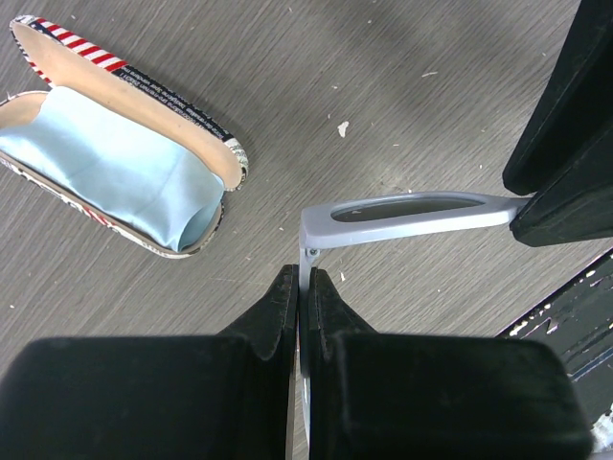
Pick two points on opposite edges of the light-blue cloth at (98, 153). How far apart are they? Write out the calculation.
Physical span ≈ 13.6 cm
Edge pixels: (36, 117), (211, 219)
Span in the image = √((211 - 36)² + (219 - 117)²) = 203 px
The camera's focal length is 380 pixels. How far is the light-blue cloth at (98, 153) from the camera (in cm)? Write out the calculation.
Distance = focal length · physical span / span in the image = 380 · 13.6 / 203 = 25.5 cm
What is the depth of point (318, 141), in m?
0.26
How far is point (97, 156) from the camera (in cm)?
25.1
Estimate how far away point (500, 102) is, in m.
0.24
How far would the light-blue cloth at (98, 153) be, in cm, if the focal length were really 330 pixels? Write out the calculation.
Distance = focal length · physical span / span in the image = 330 · 13.6 / 203 = 22.1 cm
